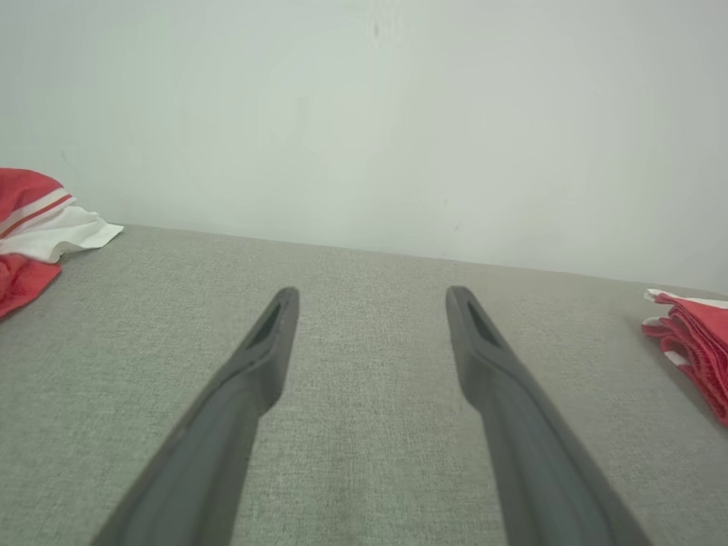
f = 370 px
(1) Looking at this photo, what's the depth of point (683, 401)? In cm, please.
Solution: Roughly 27.6 cm.
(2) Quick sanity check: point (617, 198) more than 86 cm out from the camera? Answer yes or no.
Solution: No.
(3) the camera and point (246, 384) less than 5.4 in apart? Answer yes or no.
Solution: Yes.
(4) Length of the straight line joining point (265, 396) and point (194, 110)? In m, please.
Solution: Looks like 0.529 m.
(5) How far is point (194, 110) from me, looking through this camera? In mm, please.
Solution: Depth: 501 mm.
